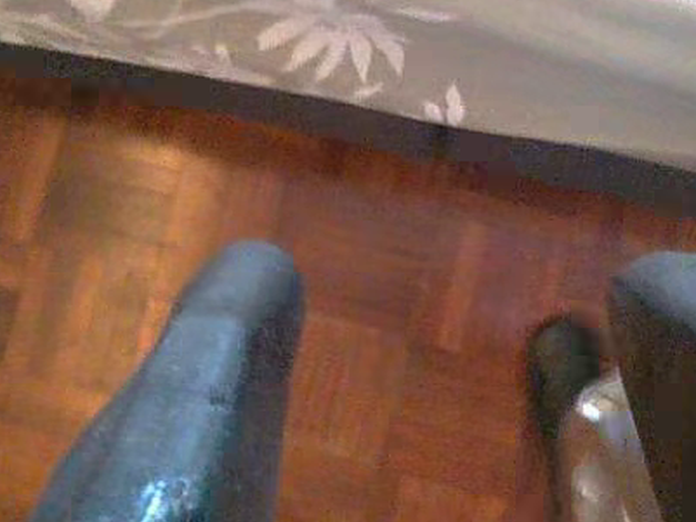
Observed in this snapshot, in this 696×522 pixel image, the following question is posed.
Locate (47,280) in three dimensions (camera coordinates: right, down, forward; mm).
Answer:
(-294, 18, 708)

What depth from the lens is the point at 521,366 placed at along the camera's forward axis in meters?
0.658

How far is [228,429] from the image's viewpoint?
0.211 feet

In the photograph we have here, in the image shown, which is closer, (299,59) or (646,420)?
(646,420)

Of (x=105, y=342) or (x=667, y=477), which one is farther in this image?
(x=105, y=342)

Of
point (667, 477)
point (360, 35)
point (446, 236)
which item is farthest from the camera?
point (446, 236)

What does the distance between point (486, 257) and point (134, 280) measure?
34.2 cm

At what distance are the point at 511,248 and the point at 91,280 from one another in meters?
0.408

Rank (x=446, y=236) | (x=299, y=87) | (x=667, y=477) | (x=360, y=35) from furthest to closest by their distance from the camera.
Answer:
(x=446, y=236), (x=299, y=87), (x=360, y=35), (x=667, y=477)

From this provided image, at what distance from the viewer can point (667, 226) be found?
637 mm

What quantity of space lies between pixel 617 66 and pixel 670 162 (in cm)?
9.0

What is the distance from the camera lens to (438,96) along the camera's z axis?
36.7 centimetres

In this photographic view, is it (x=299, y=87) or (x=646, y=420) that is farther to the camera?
(x=299, y=87)

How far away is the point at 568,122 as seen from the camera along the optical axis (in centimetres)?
34.9

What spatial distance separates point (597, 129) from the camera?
1.131ft

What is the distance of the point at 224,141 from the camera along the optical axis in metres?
0.686

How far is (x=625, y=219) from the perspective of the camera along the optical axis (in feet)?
2.097

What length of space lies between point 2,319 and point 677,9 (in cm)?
67.9

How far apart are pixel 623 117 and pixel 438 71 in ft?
0.308

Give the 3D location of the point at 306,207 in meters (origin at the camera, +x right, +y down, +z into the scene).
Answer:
(-0.040, -0.052, 0.675)

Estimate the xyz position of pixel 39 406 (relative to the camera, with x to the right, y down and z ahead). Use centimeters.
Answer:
(-30.3, 14.3, 71.1)

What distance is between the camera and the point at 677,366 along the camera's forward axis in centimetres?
7.9

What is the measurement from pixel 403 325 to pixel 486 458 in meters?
0.150
